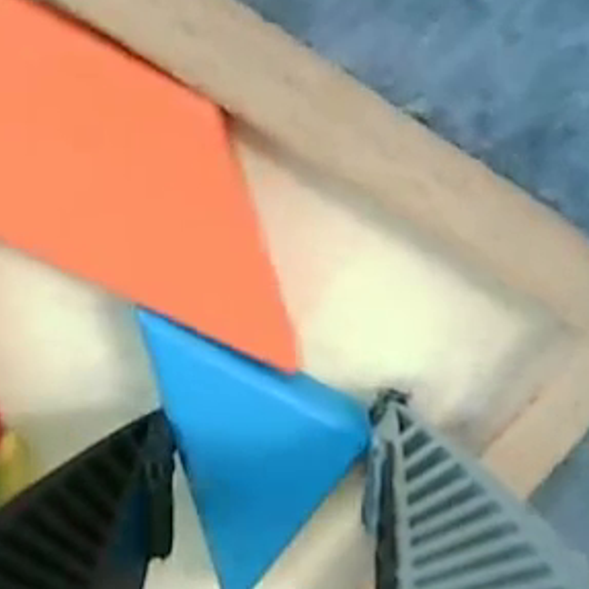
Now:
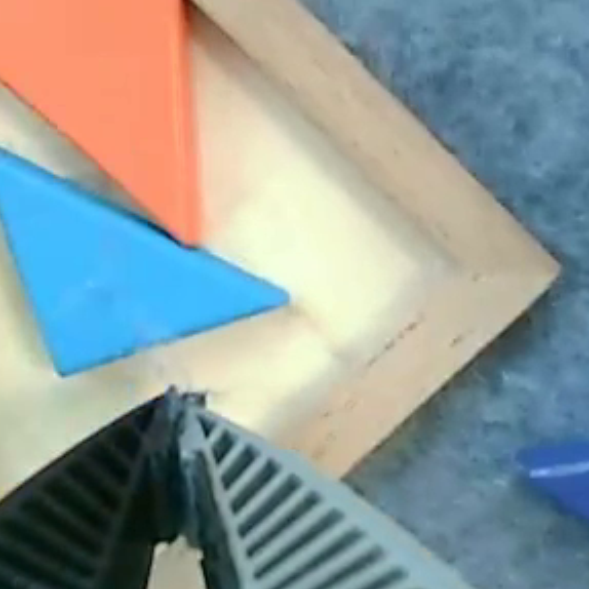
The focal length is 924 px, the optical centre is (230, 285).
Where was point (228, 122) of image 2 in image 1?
[295, 232]
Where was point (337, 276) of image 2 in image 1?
[444, 363]
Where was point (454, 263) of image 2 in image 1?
[580, 343]
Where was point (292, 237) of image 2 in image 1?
[389, 334]
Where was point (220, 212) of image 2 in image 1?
[305, 324]
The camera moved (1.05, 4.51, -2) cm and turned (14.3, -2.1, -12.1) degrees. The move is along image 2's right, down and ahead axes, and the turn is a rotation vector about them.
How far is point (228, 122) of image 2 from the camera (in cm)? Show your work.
Same point in image 1: (295, 232)
Lens distortion: small
Corrected for the turn = (295, 232) rotated by (-14.3, 2.1, 12.1) degrees = (316, 482)
Shift in y = 482 - 122 = 360 px
Pixels from centre = 482 - 285 = 197 px
Depth = (focal length * move down - pixels from centre * move ahead) / shift = (924 * 4.51 - 197 * (-2)) / 360 = (4167.24 - (-394)) / 360 = 4561.24 / 360 = 12.7 cm
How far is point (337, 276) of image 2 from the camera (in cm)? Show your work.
Same point in image 1: (444, 363)
Lens distortion: small
Corrected for the turn = (444, 363) rotated by (-14.3, 2.1, 12.1) degrees = (446, 657)
Shift in y = 657 - 276 = 381 px
Pixels from centre = 657 - 285 = 372 px
Depth = (focal length * move down - pixels from centre * move ahead) / shift = (924 * 4.51 - 372 * (-2)) / 381 = (4167.24 - (-744)) / 381 = 4911.24 / 381 = 12.9 cm
